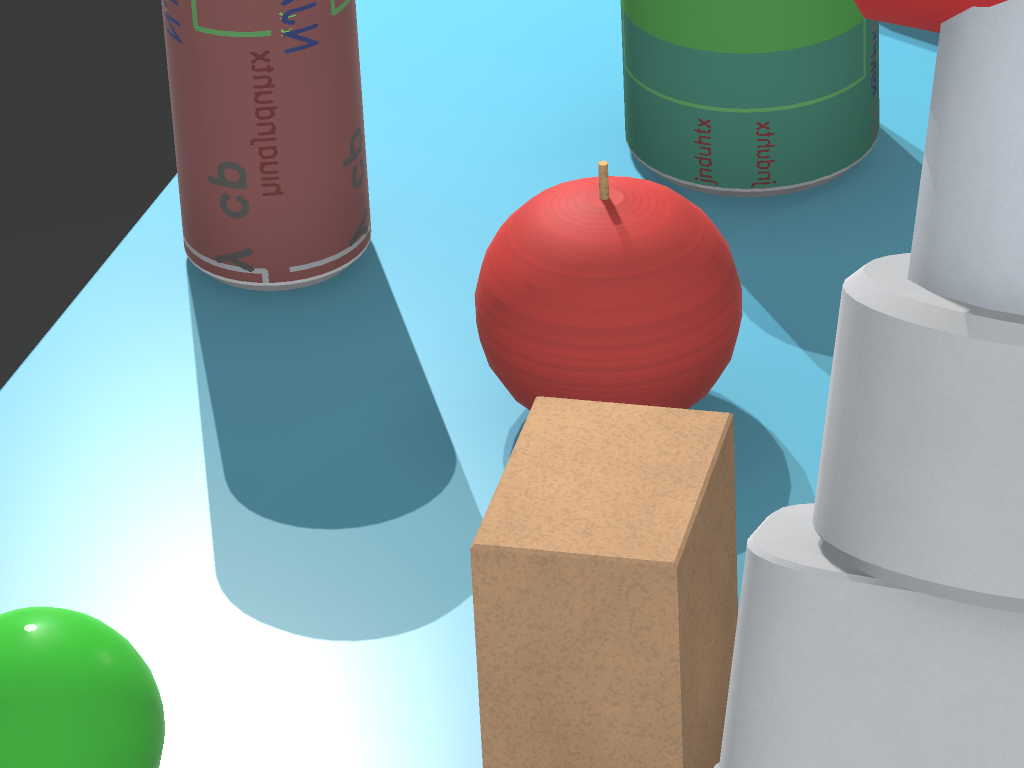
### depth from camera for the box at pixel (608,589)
~103.0 centimetres

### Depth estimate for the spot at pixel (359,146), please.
~130.8 centimetres

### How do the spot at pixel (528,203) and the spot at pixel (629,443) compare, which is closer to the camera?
The spot at pixel (629,443)

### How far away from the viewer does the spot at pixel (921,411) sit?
~73.7 centimetres

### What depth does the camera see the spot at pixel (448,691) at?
~114.6 centimetres

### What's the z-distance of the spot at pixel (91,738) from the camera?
~106.6 centimetres

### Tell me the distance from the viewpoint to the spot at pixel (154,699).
~108.4 centimetres

